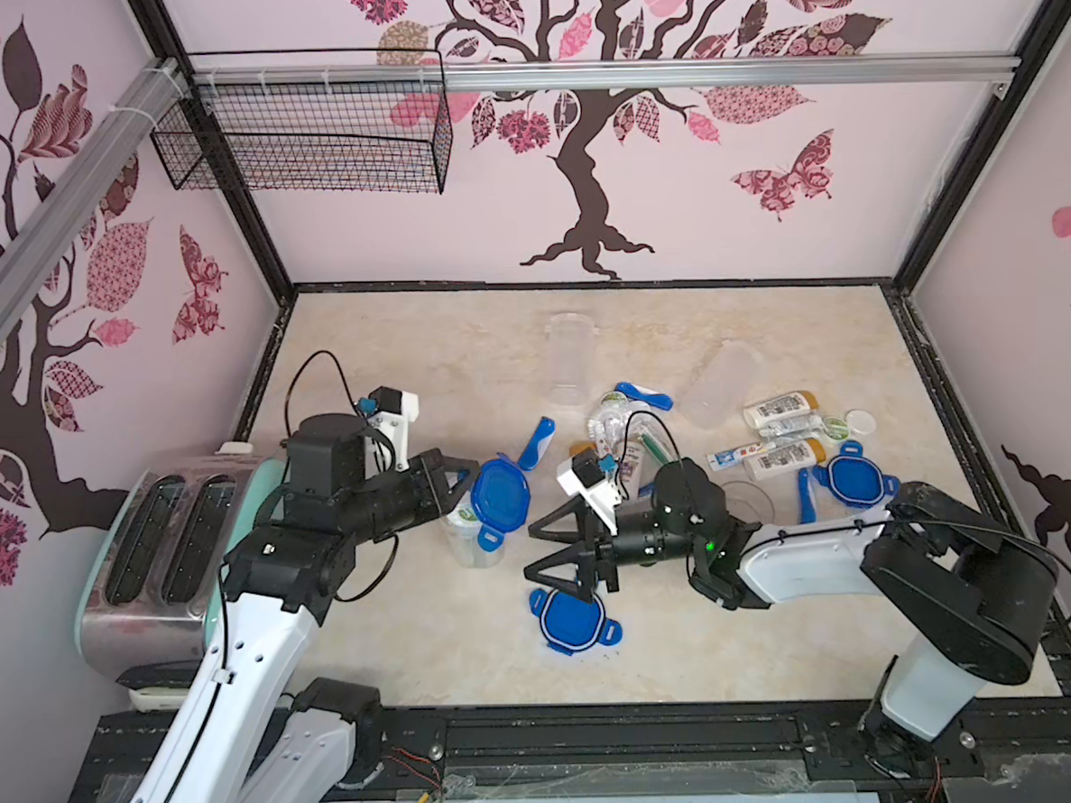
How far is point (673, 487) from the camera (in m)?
0.674
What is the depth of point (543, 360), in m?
1.123
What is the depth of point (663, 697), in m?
0.793
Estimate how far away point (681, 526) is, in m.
0.682
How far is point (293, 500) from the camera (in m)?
0.562
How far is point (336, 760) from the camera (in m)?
0.616
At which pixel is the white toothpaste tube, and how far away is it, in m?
(716, 460), 0.996 m
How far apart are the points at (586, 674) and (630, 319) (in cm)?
59.7
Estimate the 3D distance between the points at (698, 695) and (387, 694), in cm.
37.9
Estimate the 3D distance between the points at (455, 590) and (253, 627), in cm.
42.2
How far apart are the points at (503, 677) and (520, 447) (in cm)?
32.4
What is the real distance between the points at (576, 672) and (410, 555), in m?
0.282
